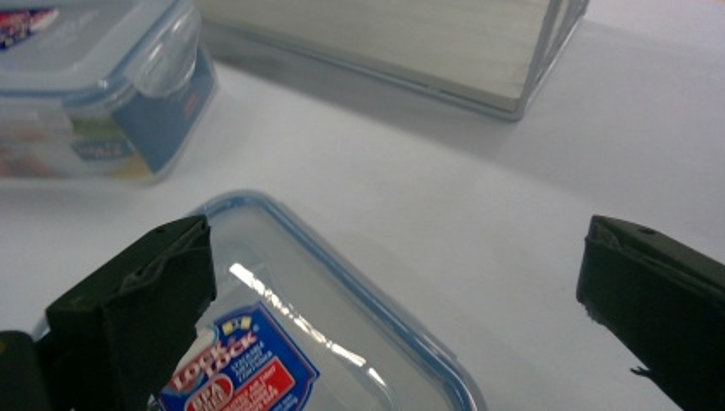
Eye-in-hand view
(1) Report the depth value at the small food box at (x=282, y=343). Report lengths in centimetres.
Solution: about 15.9 centimetres
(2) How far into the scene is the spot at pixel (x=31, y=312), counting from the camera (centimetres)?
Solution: about 17.9 centimetres
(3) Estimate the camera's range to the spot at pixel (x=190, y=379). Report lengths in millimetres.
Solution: about 147 millimetres
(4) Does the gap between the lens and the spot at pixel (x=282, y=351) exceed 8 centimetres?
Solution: yep
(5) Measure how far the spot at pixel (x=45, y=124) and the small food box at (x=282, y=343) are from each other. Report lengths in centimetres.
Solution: about 16.1 centimetres
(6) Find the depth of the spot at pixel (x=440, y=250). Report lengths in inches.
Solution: about 7.2 inches
